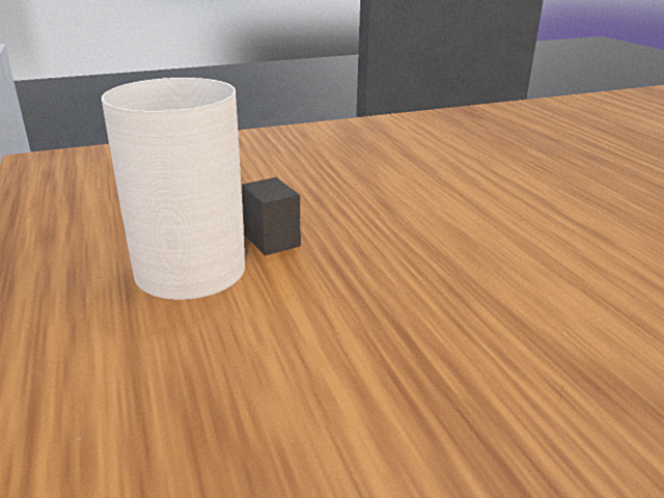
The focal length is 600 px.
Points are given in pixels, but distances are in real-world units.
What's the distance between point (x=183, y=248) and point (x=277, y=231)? Around 80 millimeters
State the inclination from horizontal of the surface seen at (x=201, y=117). Around 90 deg
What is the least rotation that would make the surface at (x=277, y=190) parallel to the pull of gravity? Around 90 deg
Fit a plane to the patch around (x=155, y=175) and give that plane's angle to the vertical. Around 0 deg
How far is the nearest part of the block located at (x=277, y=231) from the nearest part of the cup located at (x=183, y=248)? Around 14 millimeters
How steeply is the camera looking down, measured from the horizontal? Around 29 deg
